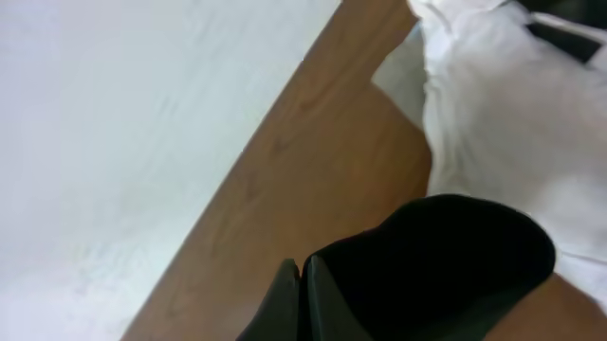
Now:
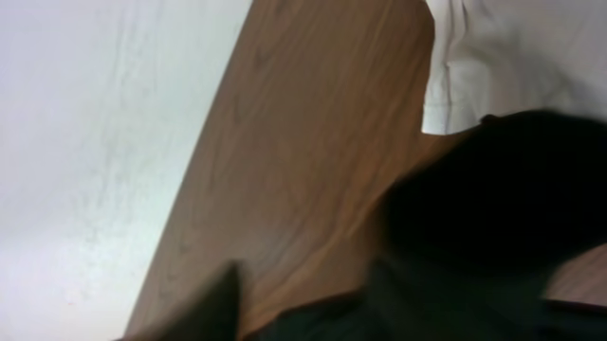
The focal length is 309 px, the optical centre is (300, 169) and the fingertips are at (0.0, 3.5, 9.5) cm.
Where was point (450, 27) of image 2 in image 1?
[445, 161]
